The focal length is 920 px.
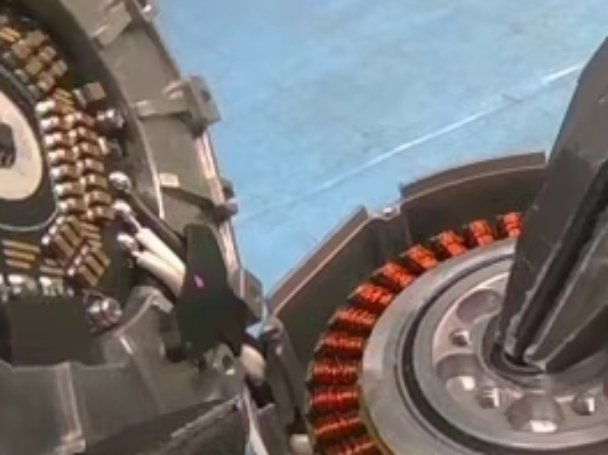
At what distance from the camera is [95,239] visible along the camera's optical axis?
0.413 feet

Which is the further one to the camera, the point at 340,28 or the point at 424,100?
the point at 340,28

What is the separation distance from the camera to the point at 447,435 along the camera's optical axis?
0.129 meters

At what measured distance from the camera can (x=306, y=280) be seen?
157 millimetres

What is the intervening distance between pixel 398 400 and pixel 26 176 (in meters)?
0.060

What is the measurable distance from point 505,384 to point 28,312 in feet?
0.219

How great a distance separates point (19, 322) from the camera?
0.341 ft

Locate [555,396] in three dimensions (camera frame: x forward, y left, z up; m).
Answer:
(0.128, -0.037, -0.025)

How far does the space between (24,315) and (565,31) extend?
0.251m

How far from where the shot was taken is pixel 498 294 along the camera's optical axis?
0.480ft

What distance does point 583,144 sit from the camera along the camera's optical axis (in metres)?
0.127

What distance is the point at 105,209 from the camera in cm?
12.9

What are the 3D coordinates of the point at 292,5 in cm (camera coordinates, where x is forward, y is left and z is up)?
(38.4, 0.3, 8.8)

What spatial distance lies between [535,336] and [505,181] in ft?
0.145

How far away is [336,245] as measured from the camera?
0.161 meters

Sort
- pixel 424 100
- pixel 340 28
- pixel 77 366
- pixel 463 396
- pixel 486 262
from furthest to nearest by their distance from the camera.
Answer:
pixel 340 28, pixel 424 100, pixel 486 262, pixel 463 396, pixel 77 366

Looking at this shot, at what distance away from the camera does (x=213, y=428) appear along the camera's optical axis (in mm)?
96

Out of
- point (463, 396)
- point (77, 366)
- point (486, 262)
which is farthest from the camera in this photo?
point (486, 262)

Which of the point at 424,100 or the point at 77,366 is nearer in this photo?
the point at 77,366

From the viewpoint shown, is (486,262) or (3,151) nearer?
(3,151)

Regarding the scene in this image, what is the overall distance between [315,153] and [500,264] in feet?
0.443

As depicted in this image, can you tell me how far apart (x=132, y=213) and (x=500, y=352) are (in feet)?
0.186

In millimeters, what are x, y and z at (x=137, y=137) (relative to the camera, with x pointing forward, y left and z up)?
(141, 23, 13)
